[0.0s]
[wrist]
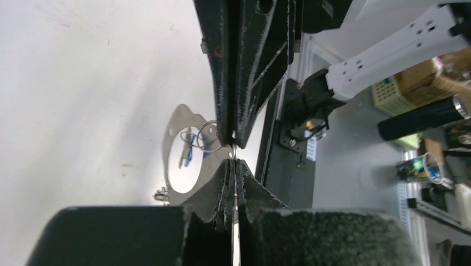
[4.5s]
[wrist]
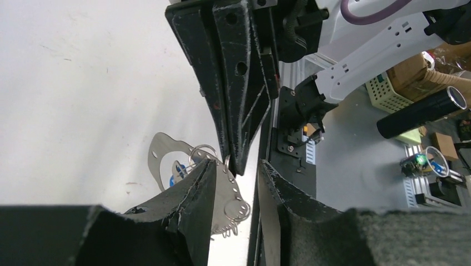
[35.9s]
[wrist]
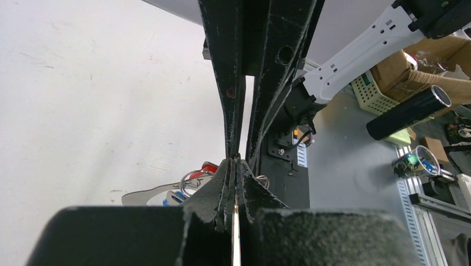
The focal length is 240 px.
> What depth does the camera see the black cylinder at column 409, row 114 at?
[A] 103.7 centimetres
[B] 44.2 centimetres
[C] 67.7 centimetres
C
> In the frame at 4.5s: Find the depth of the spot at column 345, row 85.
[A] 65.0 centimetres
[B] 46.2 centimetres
B
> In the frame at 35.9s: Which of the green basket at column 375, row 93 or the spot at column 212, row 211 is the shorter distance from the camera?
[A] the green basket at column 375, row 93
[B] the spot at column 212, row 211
B
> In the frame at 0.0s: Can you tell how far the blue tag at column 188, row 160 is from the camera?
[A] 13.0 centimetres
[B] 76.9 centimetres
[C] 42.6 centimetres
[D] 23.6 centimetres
C
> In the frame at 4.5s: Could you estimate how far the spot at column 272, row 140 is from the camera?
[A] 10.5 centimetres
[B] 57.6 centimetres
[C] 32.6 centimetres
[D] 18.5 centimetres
B
